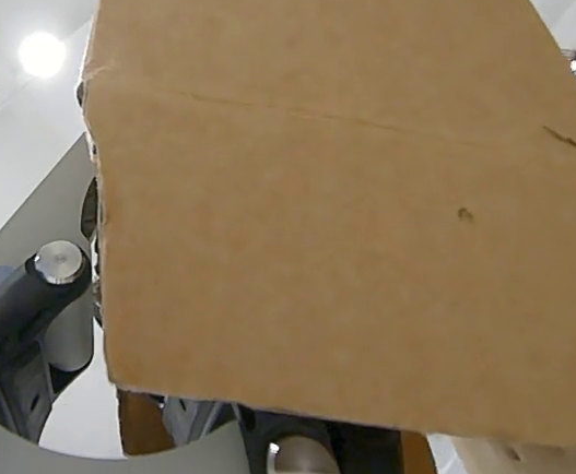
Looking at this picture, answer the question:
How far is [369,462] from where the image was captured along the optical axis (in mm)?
76

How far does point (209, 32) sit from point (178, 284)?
0.129 feet

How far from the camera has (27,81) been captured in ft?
9.166

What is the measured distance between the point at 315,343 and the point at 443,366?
0.018 metres

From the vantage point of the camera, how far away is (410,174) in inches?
3.20

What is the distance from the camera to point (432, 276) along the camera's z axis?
3.06 inches

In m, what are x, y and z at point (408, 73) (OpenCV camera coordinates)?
(0.019, -0.026, 0.089)

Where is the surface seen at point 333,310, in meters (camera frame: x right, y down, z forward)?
(0.004, 0.009, 0.071)

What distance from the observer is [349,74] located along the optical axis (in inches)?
3.31

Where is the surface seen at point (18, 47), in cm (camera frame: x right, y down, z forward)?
(-164.7, -110.3, 278.7)

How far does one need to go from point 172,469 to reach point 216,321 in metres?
0.017

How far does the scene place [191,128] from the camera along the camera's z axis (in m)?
0.071

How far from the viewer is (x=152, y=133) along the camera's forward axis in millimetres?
68

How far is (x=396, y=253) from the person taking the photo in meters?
0.076

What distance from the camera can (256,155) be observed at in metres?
0.073

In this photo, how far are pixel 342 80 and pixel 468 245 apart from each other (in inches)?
1.15

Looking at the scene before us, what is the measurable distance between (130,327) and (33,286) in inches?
1.14
